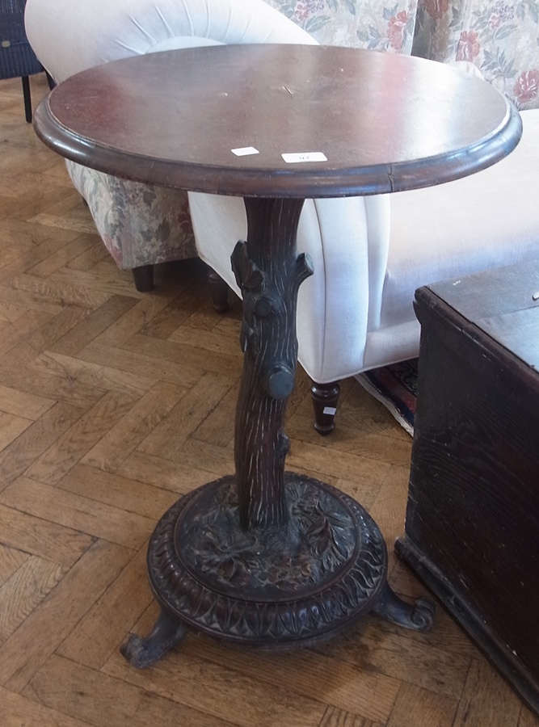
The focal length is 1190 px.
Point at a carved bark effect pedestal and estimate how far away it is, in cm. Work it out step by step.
Pixel: (267, 511)
Edge pixels: (264, 647), (274, 201)
Size in pixels = sqrt((274 - 264)^2 + (647 - 201)^2) = 446 px
Real size ≈ 63.3 cm
Depth = focal length * real size / size in pixels = 1190 * 63.3 / 446 = 168.9 cm
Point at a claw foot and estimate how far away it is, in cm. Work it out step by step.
Pixel: (153, 642)
Edge pixels: (127, 659), (182, 624)
Size in pixels = sqrt((182 - 127)^2 + (659 - 624)^2) = 65 px
Real size ≈ 9.3 cm
Depth = focal length * real size / size in pixels = 1190 * 9.3 / 65 = 170.3 cm
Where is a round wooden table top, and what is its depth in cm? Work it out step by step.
Pixel: (280, 121)
Edge pixels: (34, 117), (519, 125)
Size in pixels = sqrt((519 - 34)^2 + (125 - 117)^2) = 485 px
Real size ≈ 57.8 cm
Depth = focal length * real size / size in pixels = 1190 * 57.8 / 485 = 141.8 cm
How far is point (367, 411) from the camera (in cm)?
218.9
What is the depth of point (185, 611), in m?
1.677
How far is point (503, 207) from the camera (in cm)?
206.1
